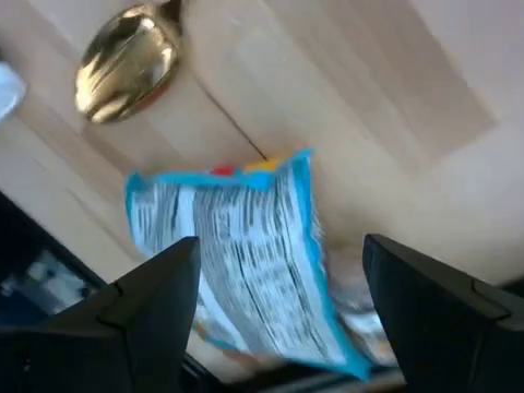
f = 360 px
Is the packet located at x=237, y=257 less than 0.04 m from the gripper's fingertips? No
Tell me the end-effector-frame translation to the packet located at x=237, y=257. Left: 0.019 m / down: 0.030 m / forward: 0.048 m
